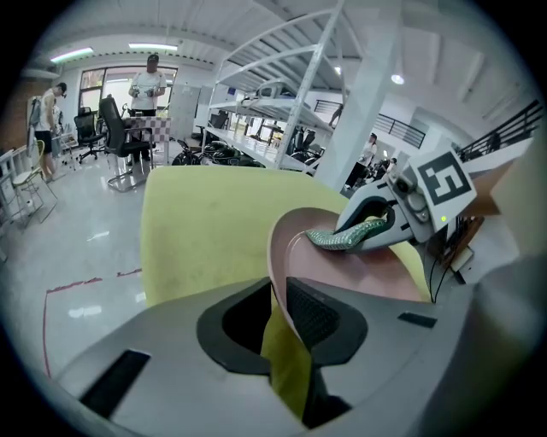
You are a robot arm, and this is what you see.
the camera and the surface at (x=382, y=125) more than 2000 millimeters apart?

yes

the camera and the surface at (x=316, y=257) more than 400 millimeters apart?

no

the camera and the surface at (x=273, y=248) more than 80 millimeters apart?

yes

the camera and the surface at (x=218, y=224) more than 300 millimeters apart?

no

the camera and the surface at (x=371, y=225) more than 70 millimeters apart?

yes

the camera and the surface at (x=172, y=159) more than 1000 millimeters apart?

yes

